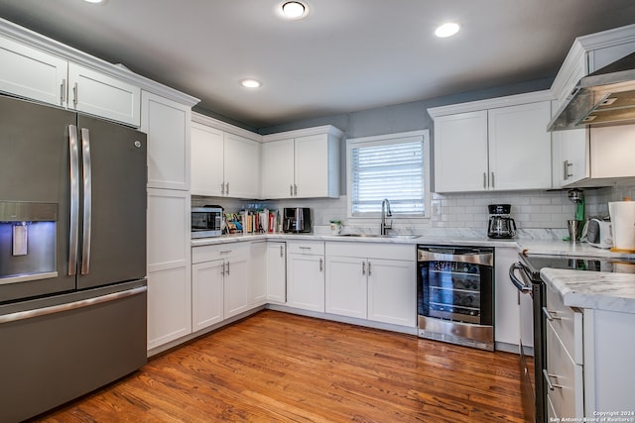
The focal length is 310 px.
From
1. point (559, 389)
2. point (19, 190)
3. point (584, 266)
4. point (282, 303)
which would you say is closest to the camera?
point (559, 389)

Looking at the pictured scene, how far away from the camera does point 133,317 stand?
7.28 feet

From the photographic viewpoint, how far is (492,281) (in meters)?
2.65

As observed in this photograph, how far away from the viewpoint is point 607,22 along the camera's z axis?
211cm

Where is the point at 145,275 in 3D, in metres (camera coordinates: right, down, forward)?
(-1.28, 0.48, 2.31)

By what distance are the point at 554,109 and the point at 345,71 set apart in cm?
183

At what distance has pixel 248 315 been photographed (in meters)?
3.60

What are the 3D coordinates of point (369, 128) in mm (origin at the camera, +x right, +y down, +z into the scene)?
(648, -1037, 3889)

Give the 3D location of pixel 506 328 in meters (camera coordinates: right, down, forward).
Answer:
(1.60, 0.99, 2.64)

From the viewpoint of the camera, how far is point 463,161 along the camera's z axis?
3072mm

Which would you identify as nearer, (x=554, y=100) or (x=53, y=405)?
(x=53, y=405)

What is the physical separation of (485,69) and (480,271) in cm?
181

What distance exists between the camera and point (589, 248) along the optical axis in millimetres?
2107

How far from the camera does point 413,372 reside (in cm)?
229

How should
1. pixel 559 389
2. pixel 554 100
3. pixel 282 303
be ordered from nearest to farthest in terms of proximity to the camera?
pixel 559 389 < pixel 554 100 < pixel 282 303

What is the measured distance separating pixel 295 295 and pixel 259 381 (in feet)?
4.76

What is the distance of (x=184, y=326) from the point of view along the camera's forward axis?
2715mm

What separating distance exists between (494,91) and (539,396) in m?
2.84

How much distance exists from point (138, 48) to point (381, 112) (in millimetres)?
2581

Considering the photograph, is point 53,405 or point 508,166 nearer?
point 53,405

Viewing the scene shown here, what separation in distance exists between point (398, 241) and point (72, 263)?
8.25ft

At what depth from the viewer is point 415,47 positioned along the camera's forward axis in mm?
2410

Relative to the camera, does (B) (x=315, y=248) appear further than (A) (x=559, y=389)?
Yes
